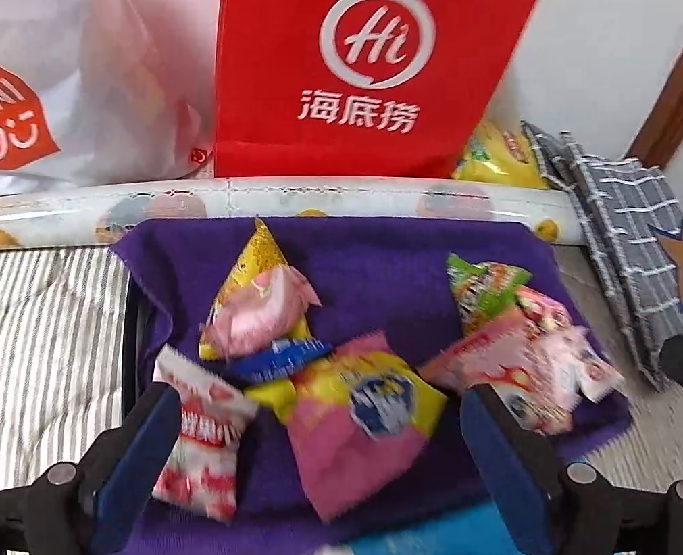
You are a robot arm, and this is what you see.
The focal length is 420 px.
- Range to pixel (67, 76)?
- Roughly 19.6 centimetres.
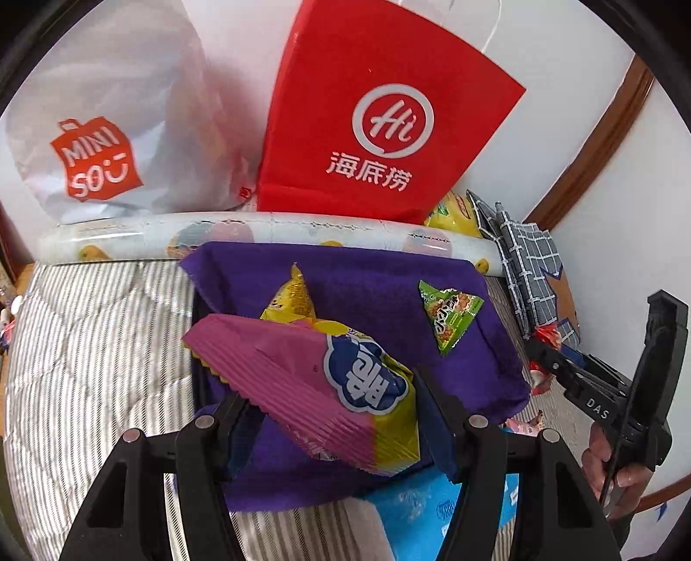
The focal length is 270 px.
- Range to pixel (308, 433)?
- Roughly 7.5 centimetres.
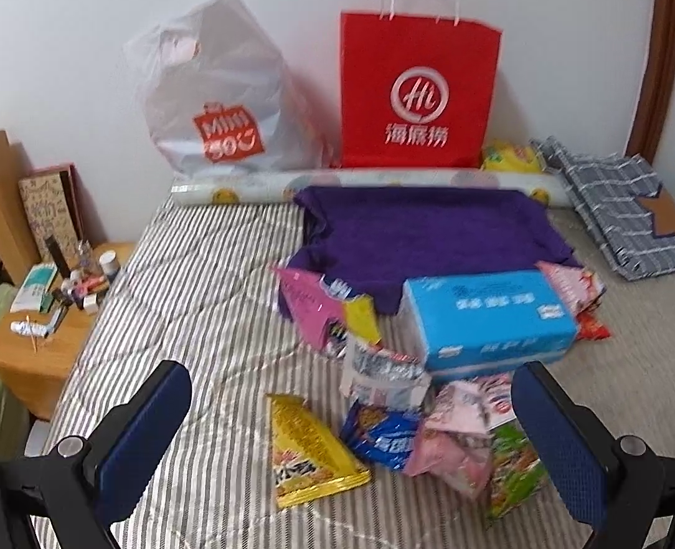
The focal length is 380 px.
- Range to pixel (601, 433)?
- Roughly 6.7 centimetres.
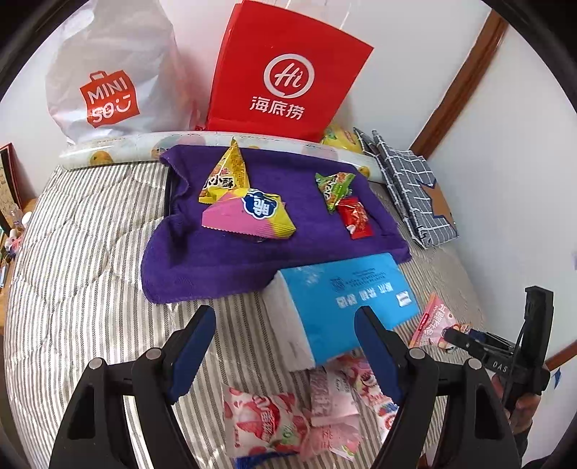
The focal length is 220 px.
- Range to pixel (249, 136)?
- Roughly 32.0 centimetres.
